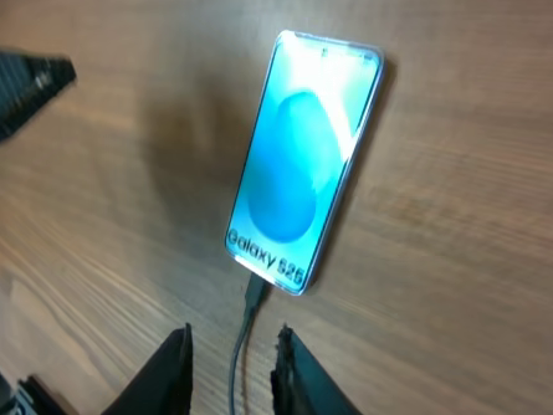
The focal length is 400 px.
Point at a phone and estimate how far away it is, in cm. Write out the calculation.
Pixel: (326, 71)
Endpoints: (265, 278), (333, 40)
Apparent span = √((333 - 265)² + (278 - 40)²) = 248 px
Actual span ≈ 14.7 cm
Depth = focal length · actual span / apparent span = 400 · 14.7 / 248 = 23.7 cm
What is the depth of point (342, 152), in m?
0.220
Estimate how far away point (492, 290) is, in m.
0.190
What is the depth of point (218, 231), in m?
0.295
